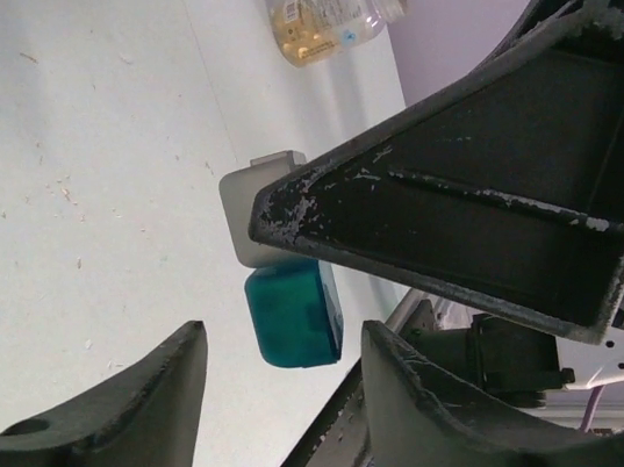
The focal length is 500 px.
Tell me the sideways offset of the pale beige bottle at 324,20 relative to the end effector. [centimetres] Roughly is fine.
right by 3 cm
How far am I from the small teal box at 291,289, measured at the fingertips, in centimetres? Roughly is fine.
2 cm
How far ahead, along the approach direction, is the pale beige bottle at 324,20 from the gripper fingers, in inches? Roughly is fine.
11 in
